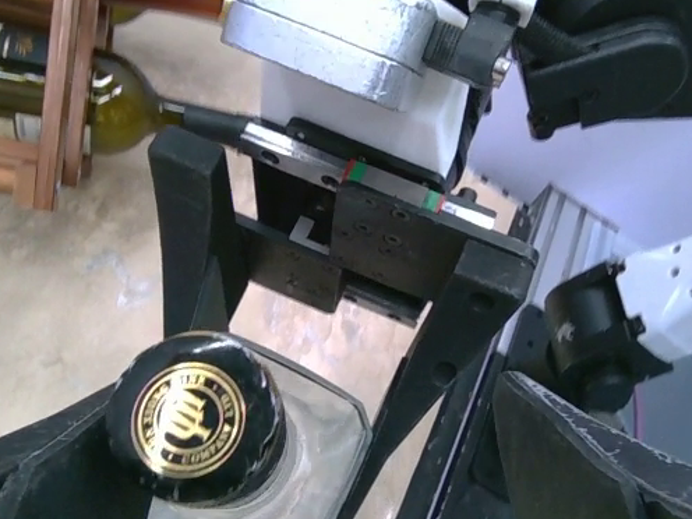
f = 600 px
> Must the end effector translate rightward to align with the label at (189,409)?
no
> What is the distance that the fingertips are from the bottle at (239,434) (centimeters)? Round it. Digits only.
5
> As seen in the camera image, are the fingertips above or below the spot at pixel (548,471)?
above
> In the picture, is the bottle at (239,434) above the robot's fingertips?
no
